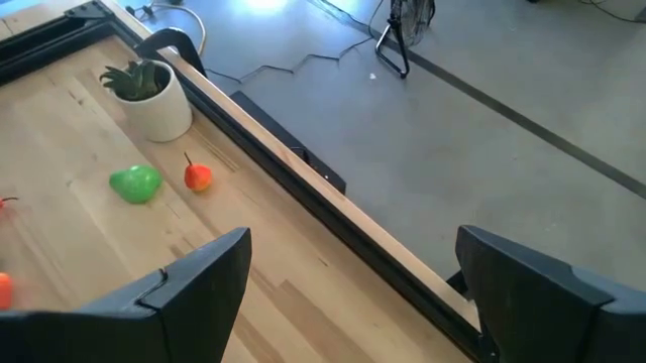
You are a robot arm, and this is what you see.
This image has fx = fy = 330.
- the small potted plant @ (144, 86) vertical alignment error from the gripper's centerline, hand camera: up: 2.6 cm
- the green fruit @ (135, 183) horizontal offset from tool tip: left: 23.7 cm
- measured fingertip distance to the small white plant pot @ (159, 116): 37.6 cm
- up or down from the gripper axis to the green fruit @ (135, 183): down
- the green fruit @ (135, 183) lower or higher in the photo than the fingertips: higher
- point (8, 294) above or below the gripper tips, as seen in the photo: below
